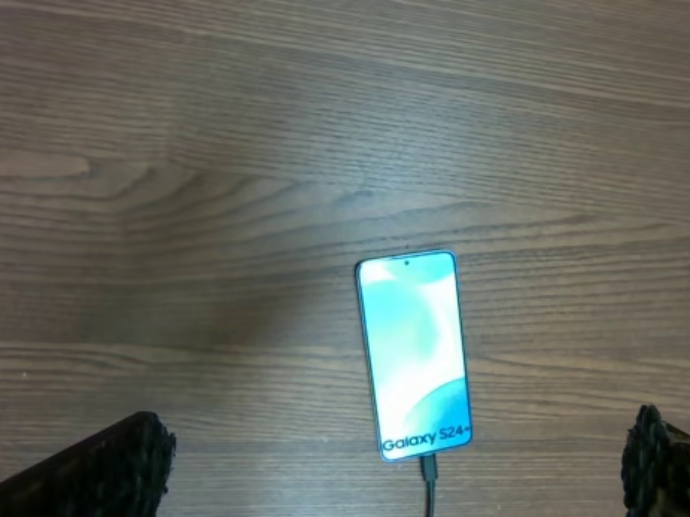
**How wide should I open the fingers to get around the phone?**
7.4 centimetres

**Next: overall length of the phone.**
15.8 centimetres

